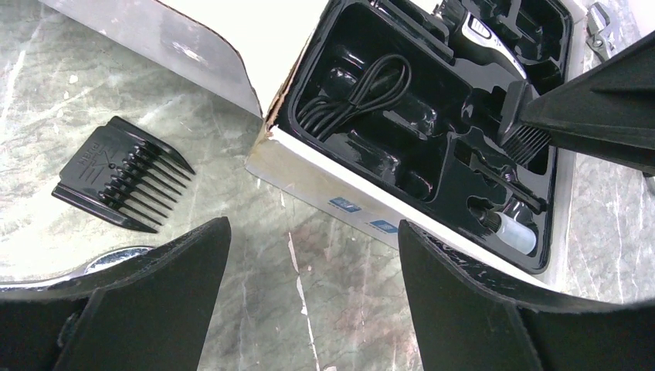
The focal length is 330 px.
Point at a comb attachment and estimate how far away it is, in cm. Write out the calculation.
Pixel: (126, 173)
Opposite edges: (101, 218), (148, 135)
Size in the image = sqrt((148 - 101)**2 + (218 - 135)**2) = 95 px
Physical size ~ 4.8 cm
Distance from the camera = focal length * physical size / size in the image = 330 * 4.8 / 95 = 16.7 cm
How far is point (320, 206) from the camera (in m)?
0.21
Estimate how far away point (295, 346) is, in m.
0.19
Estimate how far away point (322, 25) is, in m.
0.18
